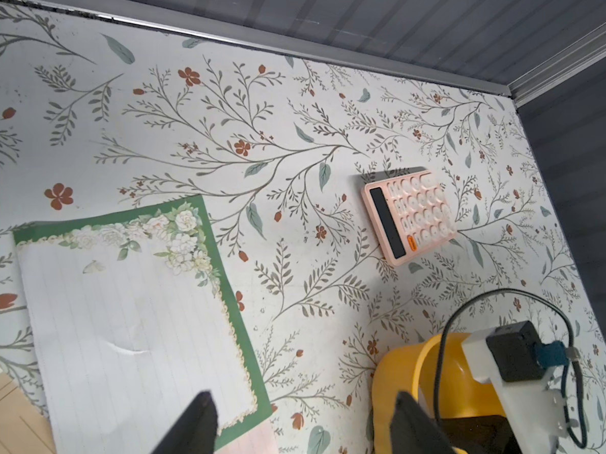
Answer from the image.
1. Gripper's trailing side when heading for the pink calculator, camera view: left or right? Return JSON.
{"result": "left"}
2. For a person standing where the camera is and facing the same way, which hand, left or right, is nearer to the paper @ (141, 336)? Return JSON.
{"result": "left"}
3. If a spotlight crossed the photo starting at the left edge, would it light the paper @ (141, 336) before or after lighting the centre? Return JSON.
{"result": "before"}
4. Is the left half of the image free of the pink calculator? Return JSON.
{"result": "yes"}
